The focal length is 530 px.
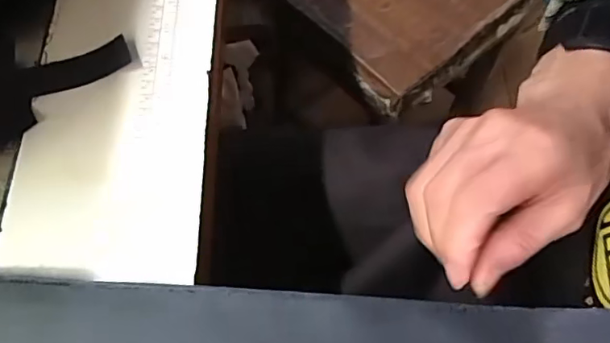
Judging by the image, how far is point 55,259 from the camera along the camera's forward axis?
0.895 ft

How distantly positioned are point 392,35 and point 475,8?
111 millimetres

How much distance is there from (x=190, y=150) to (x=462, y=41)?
457mm

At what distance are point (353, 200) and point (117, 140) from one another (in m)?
0.234

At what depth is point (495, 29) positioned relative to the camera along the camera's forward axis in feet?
2.248

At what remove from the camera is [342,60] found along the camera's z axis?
68.3 centimetres

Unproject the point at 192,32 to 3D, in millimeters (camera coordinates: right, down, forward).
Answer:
(-74, -92, 340)

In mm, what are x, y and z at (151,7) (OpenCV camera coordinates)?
(-104, -110, 342)

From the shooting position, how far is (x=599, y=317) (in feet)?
0.773

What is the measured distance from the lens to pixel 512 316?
0.246 meters

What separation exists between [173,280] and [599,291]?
223 mm

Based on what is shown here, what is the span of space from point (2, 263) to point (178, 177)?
0.336 ft

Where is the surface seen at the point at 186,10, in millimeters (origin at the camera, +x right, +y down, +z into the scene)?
(-81, -109, 349)

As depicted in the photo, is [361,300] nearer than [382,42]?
Yes

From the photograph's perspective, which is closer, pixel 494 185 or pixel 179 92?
pixel 494 185

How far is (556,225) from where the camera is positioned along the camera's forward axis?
26.3cm

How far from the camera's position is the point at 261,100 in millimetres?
962

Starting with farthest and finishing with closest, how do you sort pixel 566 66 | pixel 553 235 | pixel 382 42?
1. pixel 382 42
2. pixel 566 66
3. pixel 553 235

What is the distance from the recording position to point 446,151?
269 millimetres

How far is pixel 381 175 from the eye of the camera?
1.573 feet

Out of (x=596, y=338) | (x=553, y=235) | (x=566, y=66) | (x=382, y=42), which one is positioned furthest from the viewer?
(x=382, y=42)

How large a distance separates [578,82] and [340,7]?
1.392 ft

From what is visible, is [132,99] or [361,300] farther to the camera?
[132,99]
